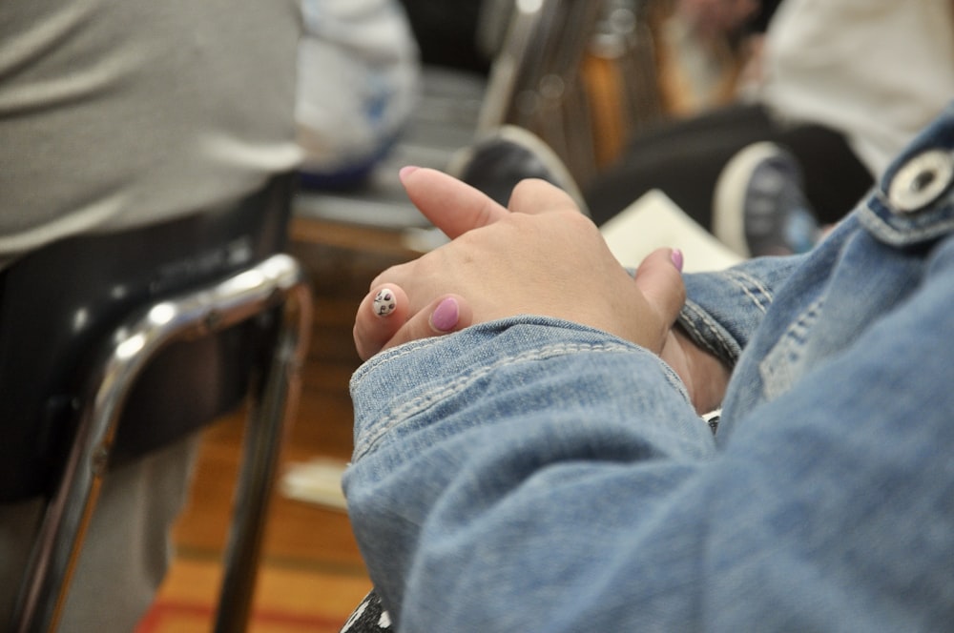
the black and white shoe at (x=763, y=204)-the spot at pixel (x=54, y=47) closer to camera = spot at pixel (x=54, y=47)
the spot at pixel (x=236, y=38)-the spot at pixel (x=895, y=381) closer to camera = spot at pixel (x=895, y=381)
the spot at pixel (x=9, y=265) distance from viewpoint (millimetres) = 903
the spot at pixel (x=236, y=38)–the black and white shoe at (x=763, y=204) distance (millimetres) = 644
